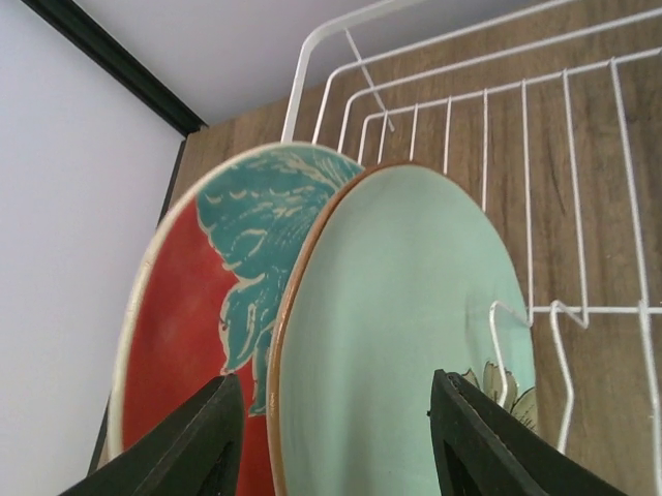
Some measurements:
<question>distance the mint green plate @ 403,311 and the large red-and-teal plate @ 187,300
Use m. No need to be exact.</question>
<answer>0.09</answer>
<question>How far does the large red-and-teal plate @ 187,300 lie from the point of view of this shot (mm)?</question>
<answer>149</answer>
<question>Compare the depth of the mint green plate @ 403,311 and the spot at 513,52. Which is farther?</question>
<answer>spot at 513,52</answer>
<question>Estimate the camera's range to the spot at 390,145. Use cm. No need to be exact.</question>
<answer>40</answer>
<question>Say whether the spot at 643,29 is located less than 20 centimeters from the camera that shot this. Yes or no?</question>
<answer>no</answer>
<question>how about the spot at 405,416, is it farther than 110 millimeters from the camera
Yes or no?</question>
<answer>yes</answer>
